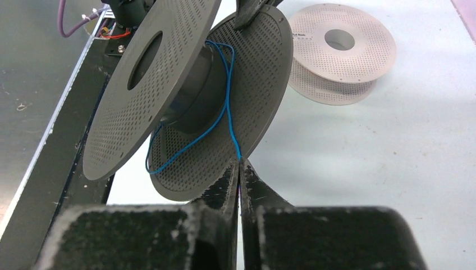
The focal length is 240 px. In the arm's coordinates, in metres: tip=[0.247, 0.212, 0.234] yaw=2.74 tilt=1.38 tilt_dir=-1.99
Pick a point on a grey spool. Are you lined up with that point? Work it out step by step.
Grey spool: at (261, 43)
Going straight down, the gripper lands at: (229, 221)
Gap right in the picture ≈ 0.017 m
Gap up in the picture ≈ 0.100 m
Picture right, in the arm's axes = (cos(yaw), sin(yaw)) = (cos(2.74), sin(2.74)) = (-0.920, 0.391)
Picture up, in the arm's axes = (-sin(yaw), cos(yaw)) = (-0.391, -0.920)
Move = gap right · picture right + gap up · picture up = 0.017 · (-0.920, 0.391) + 0.100 · (-0.391, -0.920) = (-0.055, -0.085) m
Goal = tip + move = (0.247, 0.212) + (-0.055, -0.085) = (0.192, 0.127) m
Length of the move = √((-0.055)² + (-0.085)²) = 0.101 m
Lined up (within 0.02 m)? 0.101 ≥ 0.02, so no
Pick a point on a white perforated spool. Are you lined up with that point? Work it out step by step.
White perforated spool: at (356, 64)
Going straight down, the gripper lands at: (229, 221)
Gap right in the picture ≈ 0.207 m
Gap up in the picture ≈ 0.240 m
Picture right, in the arm's axes = (cos(yaw), sin(yaw)) = (cos(2.74), sin(2.74)) = (-0.920, 0.391)
Picture up, in the arm's axes = (-sin(yaw), cos(yaw)) = (-0.391, -0.920)
Move = gap right · picture right + gap up · picture up = 0.207 · (-0.920, 0.391) + 0.240 · (-0.391, -0.920) = (-0.284, -0.140) m
Goal = tip + move = (0.247, 0.212) + (-0.284, -0.140) = (-0.037, 0.072) m
Length of the move = √((-0.284)² + (-0.140)²) = 0.317 m
Lined up (within 0.02 m)? 0.317 ≥ 0.02, so no
